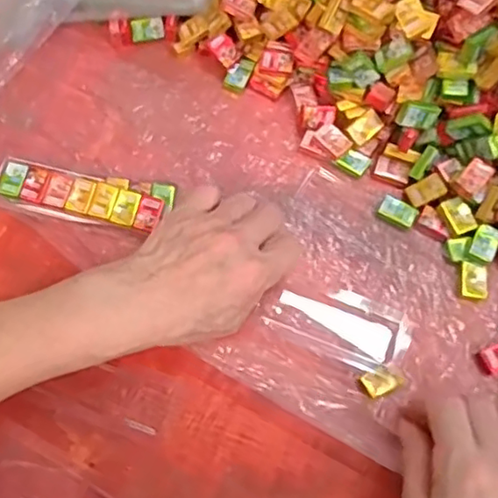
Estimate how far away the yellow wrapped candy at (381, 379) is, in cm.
40.4
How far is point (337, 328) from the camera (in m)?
0.407
